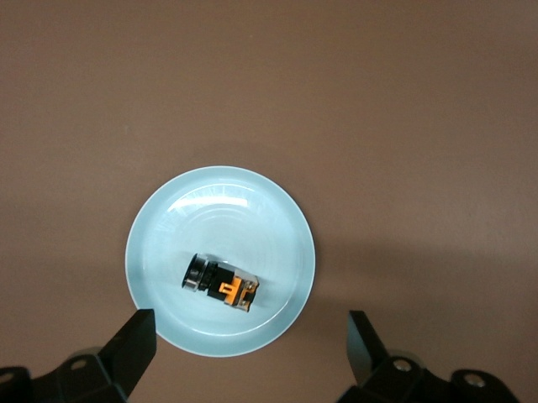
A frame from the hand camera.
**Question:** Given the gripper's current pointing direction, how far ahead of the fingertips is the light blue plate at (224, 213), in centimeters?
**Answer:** 17.2 centimeters.

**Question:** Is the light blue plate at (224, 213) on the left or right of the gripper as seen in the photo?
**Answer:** Left.

